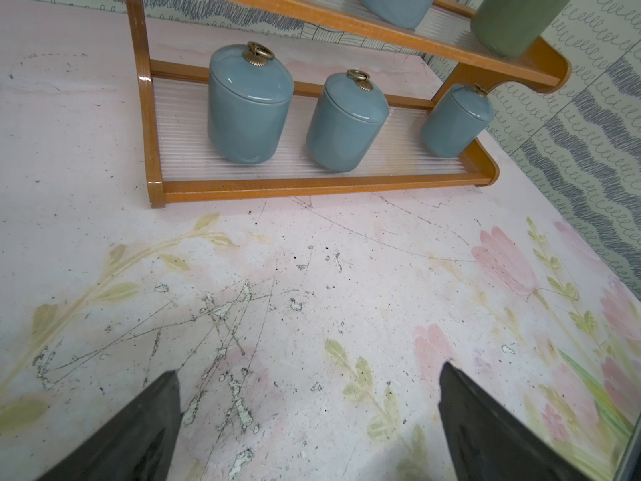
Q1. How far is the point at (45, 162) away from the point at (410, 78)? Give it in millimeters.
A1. 635 millimeters

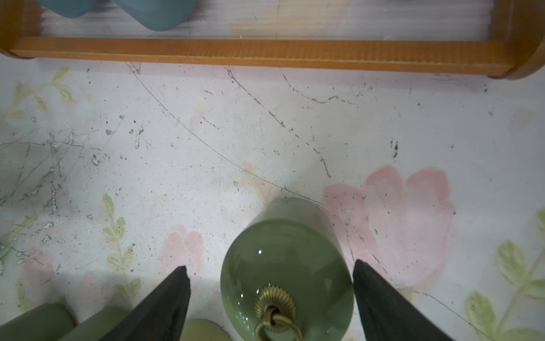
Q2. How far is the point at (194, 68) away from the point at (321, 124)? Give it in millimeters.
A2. 141 millimeters

